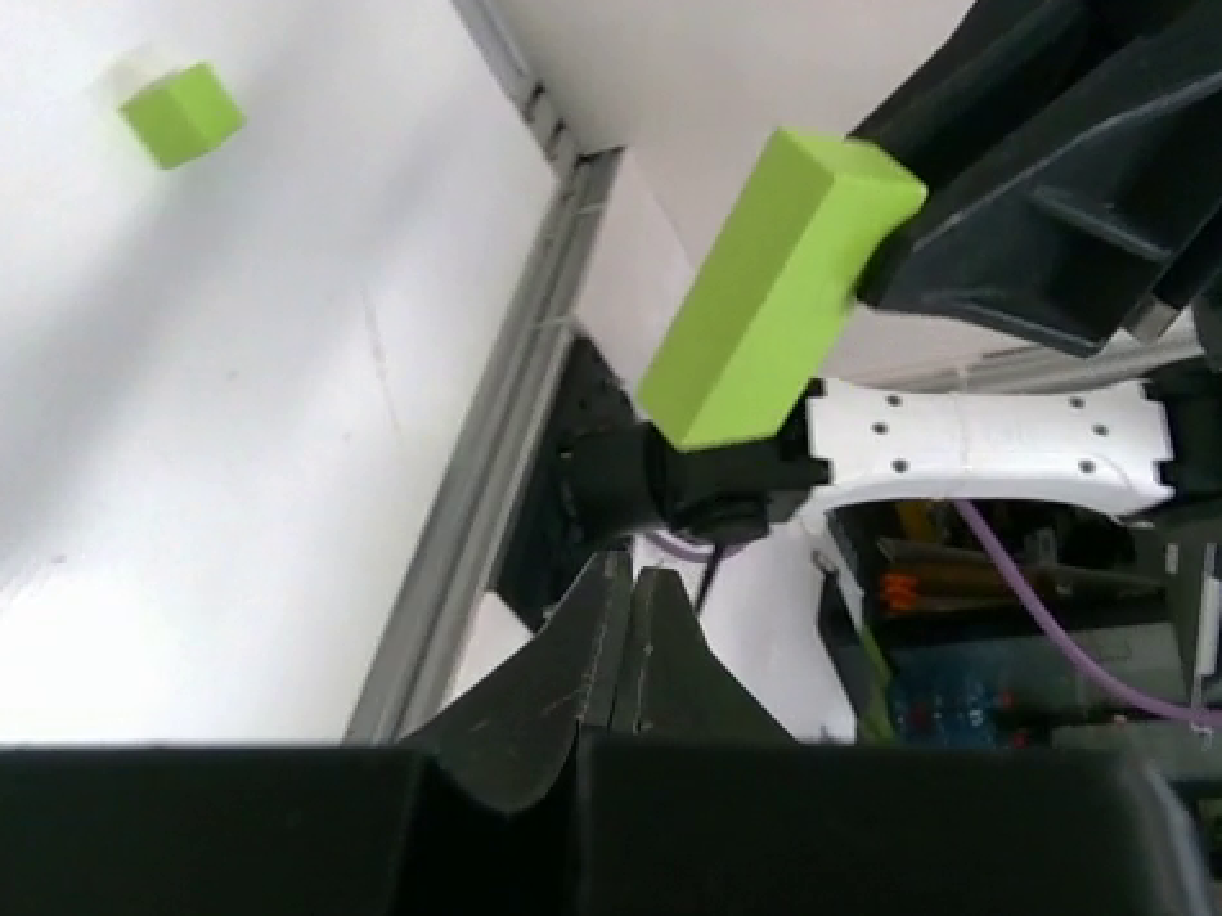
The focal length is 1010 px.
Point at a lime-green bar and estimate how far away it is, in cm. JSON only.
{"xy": [762, 317], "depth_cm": 15.0}
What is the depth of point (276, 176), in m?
0.422
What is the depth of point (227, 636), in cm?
36.0
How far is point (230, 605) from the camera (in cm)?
36.4
